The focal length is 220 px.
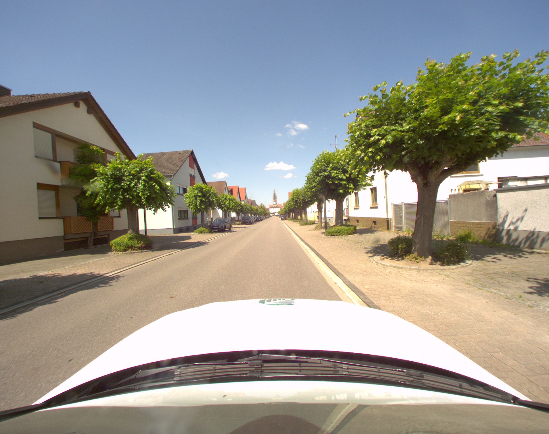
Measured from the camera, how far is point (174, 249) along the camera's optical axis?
1188cm

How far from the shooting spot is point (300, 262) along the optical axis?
711 cm

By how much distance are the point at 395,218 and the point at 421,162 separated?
930cm

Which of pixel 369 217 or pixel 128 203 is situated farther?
pixel 369 217

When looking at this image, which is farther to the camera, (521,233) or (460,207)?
(460,207)

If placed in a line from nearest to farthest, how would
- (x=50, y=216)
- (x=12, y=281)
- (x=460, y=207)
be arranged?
1. (x=12, y=281)
2. (x=460, y=207)
3. (x=50, y=216)

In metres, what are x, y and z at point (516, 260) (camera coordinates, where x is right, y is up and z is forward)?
(5.85, -1.05, 5.39)

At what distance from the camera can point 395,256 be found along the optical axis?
6.77 metres

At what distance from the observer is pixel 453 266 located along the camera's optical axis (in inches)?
207

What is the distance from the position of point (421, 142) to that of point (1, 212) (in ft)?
47.8

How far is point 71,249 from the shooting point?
38.3 ft

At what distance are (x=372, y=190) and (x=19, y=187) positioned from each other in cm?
1972

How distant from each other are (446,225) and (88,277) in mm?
13332

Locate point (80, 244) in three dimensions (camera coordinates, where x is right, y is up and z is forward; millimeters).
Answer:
(-11921, -1678, 13598)

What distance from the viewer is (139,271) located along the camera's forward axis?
6802 millimetres

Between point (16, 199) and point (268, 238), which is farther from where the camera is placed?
point (268, 238)

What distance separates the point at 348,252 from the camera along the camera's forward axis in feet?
26.7

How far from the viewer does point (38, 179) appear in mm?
10139

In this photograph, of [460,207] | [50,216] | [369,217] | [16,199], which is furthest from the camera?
[369,217]

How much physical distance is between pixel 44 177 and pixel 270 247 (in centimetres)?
1118

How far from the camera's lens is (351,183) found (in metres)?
12.2

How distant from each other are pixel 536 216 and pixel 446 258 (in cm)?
312

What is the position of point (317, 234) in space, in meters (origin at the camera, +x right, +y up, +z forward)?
(3.05, -1.22, 15.61)
